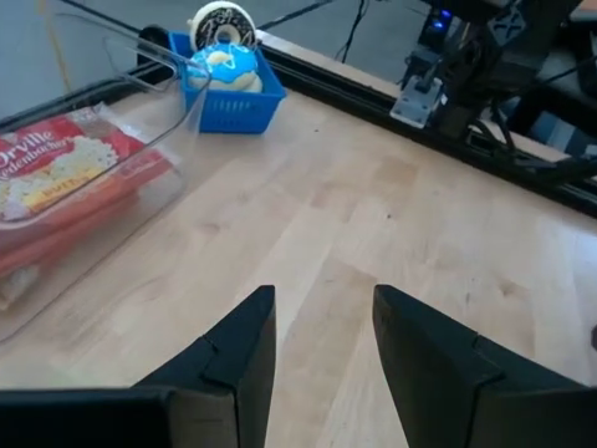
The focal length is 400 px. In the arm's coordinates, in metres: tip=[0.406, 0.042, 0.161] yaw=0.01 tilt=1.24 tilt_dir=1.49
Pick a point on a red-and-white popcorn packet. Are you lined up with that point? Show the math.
Red-and-white popcorn packet: at (27, 168)
Going straight down, the gripper lands: below the image
Error right in the image ≈ -0.173 m
Error up in the image ≈ 0.177 m
Image right, in the arm's axes = (cos(yaw), sin(yaw)) = (cos(0.01), sin(0.01)) = (1.000, 0.010)
Image up, in the arm's axes = (-sin(yaw), cos(yaw)) = (-0.010, 1.000)
Move = error right * image right + error up * image up = -0.173 * (1.000, 0.010) + 0.177 * (-0.010, 1.000) = (-0.175, 0.175) m
Goal = tip + move = (0.406, 0.042) + (-0.175, 0.175) = (0.231, 0.217) m
Distance to move = sqrt((-0.175)^2 + 0.175^2) = 0.247 m
Lined up (within 0.02 m)? 0.247 >= 0.02, so no
